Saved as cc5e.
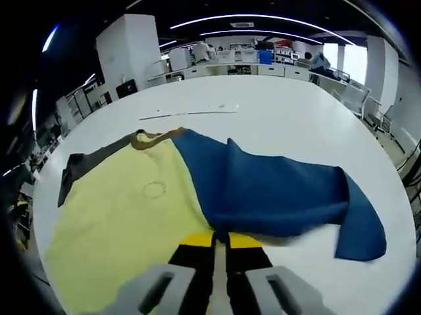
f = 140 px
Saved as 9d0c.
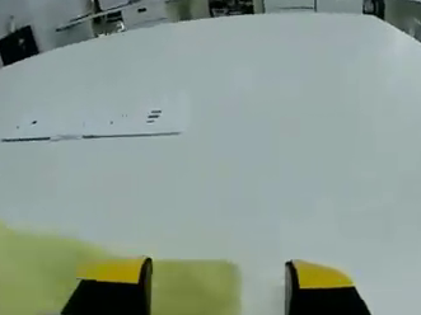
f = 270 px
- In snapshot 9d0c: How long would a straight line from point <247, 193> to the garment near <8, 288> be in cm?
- approximately 18.6 centimeters
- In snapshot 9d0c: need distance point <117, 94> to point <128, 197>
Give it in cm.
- approximately 21.4 centimeters
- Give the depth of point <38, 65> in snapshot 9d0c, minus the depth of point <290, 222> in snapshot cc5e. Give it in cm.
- 57.3 centimeters
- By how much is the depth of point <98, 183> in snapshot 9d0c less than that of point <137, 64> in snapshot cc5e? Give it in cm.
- 147.2 centimeters
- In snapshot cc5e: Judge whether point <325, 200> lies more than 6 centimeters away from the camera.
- yep
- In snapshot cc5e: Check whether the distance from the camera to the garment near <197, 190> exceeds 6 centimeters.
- yep
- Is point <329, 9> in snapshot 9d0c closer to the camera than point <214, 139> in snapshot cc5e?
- nope
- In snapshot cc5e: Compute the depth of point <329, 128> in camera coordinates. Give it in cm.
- approximately 22.8 centimeters
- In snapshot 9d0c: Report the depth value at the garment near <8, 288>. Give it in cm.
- approximately 12.9 centimeters
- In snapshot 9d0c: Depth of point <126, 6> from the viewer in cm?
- approximately 182.4 centimeters
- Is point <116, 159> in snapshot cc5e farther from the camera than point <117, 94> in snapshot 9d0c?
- nope
